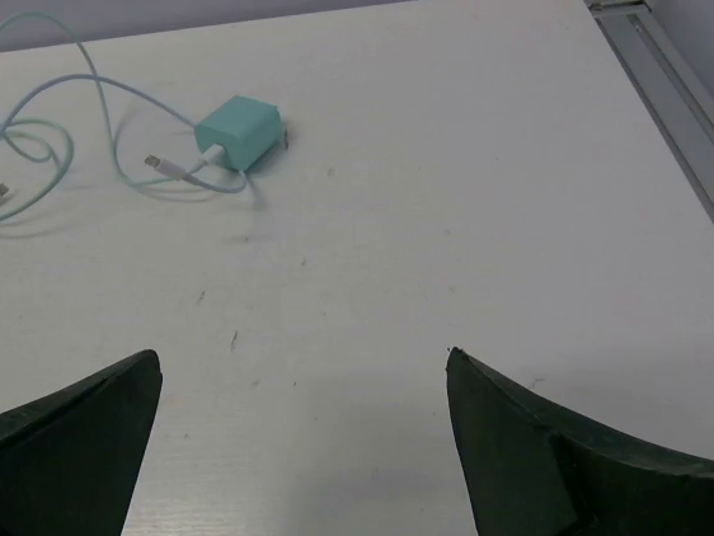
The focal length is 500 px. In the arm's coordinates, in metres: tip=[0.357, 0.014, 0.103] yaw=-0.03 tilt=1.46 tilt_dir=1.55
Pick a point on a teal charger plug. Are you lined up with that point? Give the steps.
Teal charger plug: at (239, 131)
Where the gripper would land, going straight down: (335, 459)
Offset right in the image ≈ -0.055 m
Offset up in the image ≈ 0.200 m
Image right, in the arm's axes = (cos(yaw), sin(yaw)) = (cos(-0.03), sin(-0.03)) = (1.000, -0.030)
Image up, in the arm's axes = (-sin(yaw), cos(yaw)) = (0.030, 1.000)
Move = offset right × image right + offset up × image up = -0.055 × (1.000, -0.030) + 0.200 × (0.030, 1.000) = (-0.049, 0.202) m
Goal = tip + move = (0.357, 0.014) + (-0.049, 0.202) = (0.308, 0.216) m
Distance to move = √((-0.049)² + 0.202²) = 0.208 m
Lined up (within 0.02 m)? 0.208 ≥ 0.02, so no
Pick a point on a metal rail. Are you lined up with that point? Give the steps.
Metal rail: at (663, 76)
Where the gripper would land, going straight down: (335, 459)
Offset right in the image ≈ 0.247 m
Offset up in the image ≈ 0.275 m
Image right, in the arm's axes = (cos(yaw), sin(yaw)) = (cos(-0.03), sin(-0.03)) = (1.000, -0.030)
Image up, in the arm's axes = (-sin(yaw), cos(yaw)) = (0.030, 1.000)
Move = offset right × image right + offset up × image up = 0.247 × (1.000, -0.030) + 0.275 × (0.030, 1.000) = (0.255, 0.268) m
Goal = tip + move = (0.357, 0.014) + (0.255, 0.268) = (0.612, 0.282) m
Distance to move = √(0.255² + 0.268²) = 0.370 m
Lined up (within 0.02 m)? 0.370 ≥ 0.02, so no
